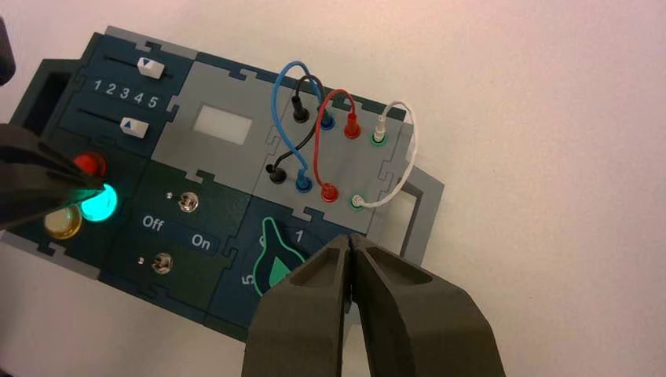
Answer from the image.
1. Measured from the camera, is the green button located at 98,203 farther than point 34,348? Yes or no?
no
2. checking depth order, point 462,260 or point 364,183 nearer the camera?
point 364,183
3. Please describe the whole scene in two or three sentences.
A grey and dark-coloured panel made of interlocking sections rests at an angle on a plain, pale surface. It carries sliders, round buttons, toggle switches, a dial with a green outline, and several coloured cables joining pairs of sockets. Dark gripper parts are visible at the left and bottom edges of the view.
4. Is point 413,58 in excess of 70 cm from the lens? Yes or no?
no
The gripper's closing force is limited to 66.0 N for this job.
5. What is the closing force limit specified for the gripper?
The closing force limit is 66.0 N.
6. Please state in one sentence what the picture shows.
The picture shows dark gripper fingers near a modular control panel with buttons, switches, sliders and plugged-in cables on a pale surface.
